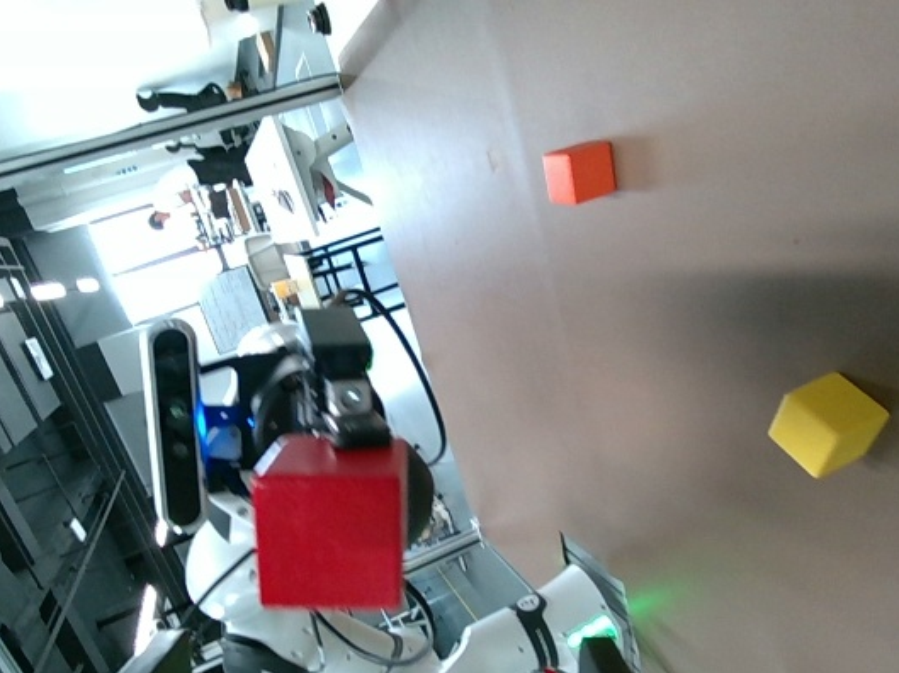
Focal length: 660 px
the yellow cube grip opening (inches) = 2.9
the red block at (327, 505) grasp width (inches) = 1.8
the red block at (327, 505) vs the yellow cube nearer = red block
